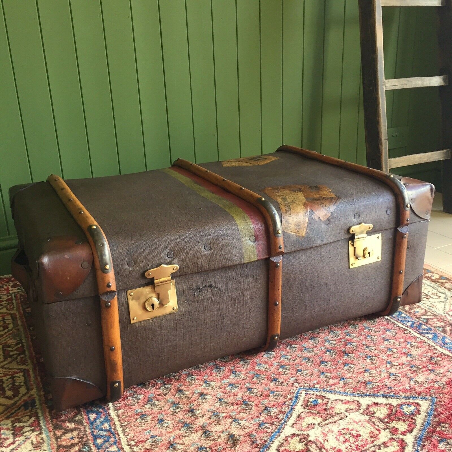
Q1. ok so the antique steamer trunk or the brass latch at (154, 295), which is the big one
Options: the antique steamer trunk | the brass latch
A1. the antique steamer trunk

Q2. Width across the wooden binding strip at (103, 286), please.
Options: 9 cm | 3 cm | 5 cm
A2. 3 cm

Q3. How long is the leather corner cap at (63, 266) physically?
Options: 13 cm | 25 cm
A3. 13 cm

